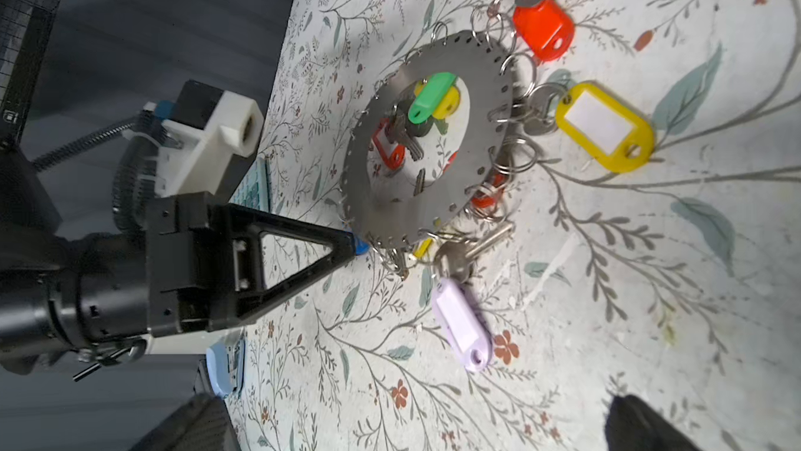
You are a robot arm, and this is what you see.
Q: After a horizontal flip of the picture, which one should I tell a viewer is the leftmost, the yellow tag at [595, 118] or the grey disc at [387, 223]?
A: the yellow tag
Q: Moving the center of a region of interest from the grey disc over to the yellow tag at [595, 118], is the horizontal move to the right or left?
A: right
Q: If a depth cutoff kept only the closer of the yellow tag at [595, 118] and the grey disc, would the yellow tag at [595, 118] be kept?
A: yes
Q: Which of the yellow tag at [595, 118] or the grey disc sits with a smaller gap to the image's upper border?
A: the yellow tag
